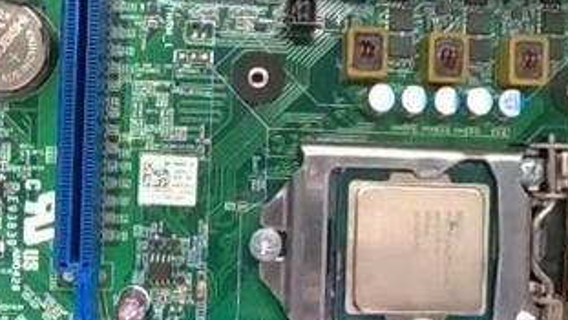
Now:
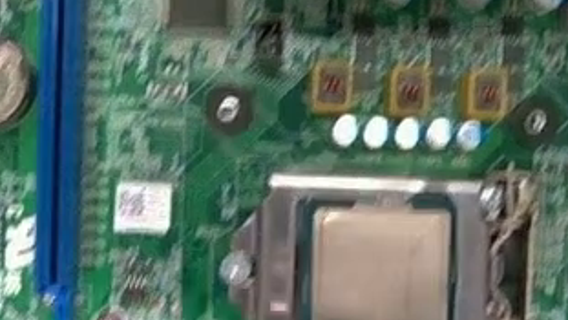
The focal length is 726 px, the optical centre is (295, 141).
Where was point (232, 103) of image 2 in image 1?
[262, 70]
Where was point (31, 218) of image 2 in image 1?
[51, 192]
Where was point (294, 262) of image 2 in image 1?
[328, 237]
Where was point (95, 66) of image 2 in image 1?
[119, 33]
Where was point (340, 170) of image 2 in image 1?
[375, 141]
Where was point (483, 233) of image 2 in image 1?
[524, 206]
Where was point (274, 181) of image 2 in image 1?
[307, 152]
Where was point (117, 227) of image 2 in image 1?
[141, 200]
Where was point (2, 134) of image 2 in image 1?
[20, 103]
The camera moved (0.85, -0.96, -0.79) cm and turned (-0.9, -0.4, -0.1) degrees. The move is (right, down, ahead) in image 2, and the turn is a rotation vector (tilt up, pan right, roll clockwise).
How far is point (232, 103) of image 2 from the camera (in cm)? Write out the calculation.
Same point in image 1: (262, 70)
Lens distortion: small
Without the rotation = (262, 70) rotated by (0.9, 0.4, 0.1) degrees = (267, 58)
Shift in y = 58 - 103 = -45 px
Pixels from centre = 58 - 141 = -83 px
Depth = (focal length · move down - pixels from centre · move ahead) / shift = (726 · (-0.96) - (-83) · (-0.79)) / (-45) = (-696.96 - 65.57) / (-45) = -762.53 / (-45) = 16.9 cm
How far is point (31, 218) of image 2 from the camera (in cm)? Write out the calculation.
Same point in image 1: (51, 192)
Lens distortion: small
Without the rotation = (51, 192) rotated by (0.9, 0.4, 0.1) degrees = (57, 180)
Shift in y = 180 - 218 = -38 px
Pixels from centre = 180 - 141 = 39 px
Depth = (focal length · move down - pixels from centre · move ahead) / shift = (726 · (-0.96) - 39 · (-0.79)) / (-38) = (-696.96 - (-30.81)) / (-38) = -666.15 / (-38) = 17.5 cm
